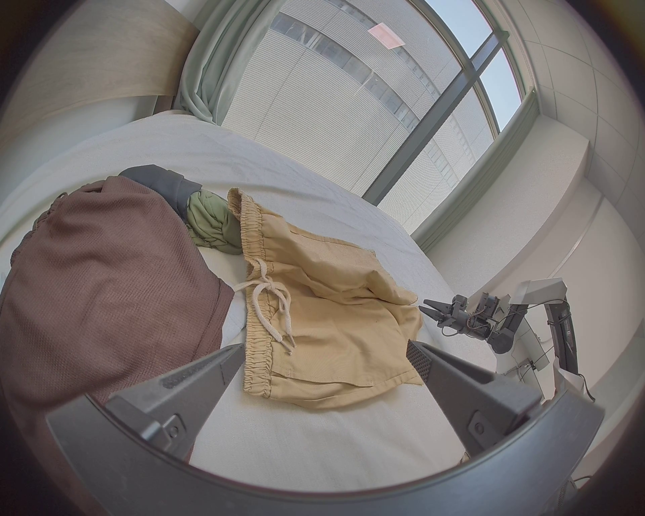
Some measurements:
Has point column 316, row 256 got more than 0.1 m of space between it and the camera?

Yes

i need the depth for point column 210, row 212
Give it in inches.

9.2

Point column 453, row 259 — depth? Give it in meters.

1.736

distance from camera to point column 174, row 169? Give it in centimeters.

29.4

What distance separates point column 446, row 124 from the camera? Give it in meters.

1.070

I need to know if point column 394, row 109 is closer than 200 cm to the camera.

Yes

